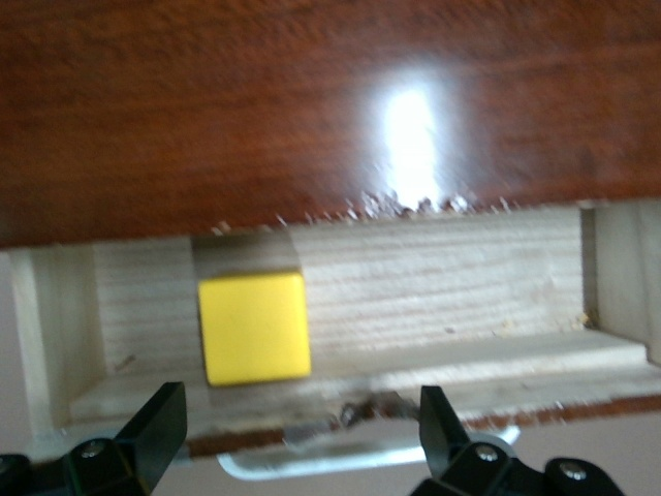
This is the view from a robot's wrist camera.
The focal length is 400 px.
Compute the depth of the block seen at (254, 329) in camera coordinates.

around 19.1 centimeters

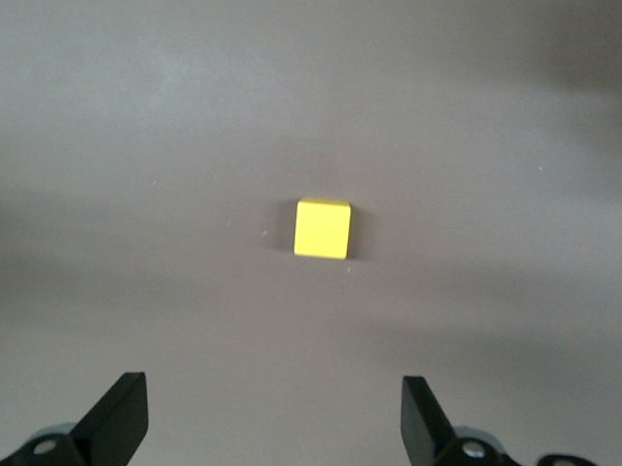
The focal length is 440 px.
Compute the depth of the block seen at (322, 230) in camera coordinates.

around 41.1 centimeters

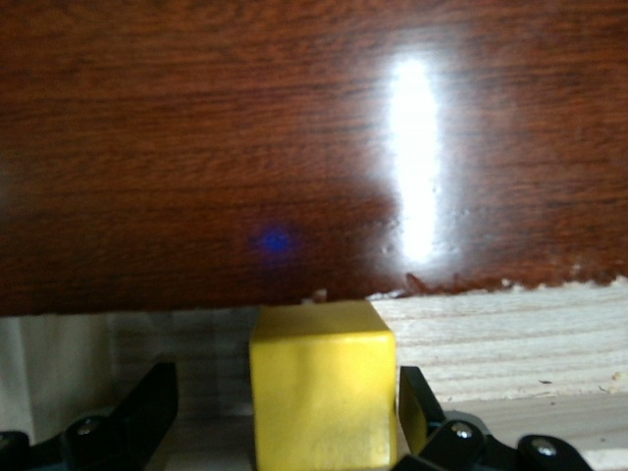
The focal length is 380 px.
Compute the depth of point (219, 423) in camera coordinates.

around 17.6 centimeters

